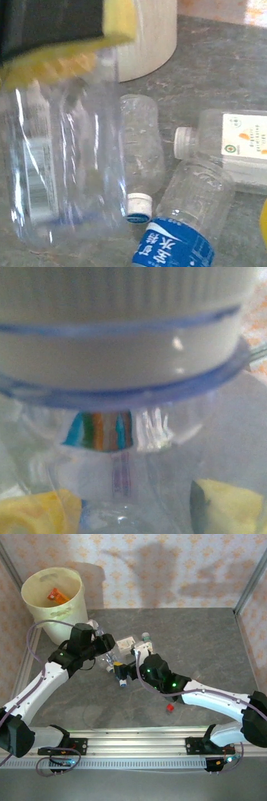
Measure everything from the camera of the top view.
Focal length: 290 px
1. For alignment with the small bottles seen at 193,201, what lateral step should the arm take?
7.2 cm right
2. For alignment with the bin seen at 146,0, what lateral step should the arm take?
4.4 cm right
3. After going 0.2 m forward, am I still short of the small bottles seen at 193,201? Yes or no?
no
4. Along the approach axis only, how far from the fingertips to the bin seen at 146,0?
36.8 cm
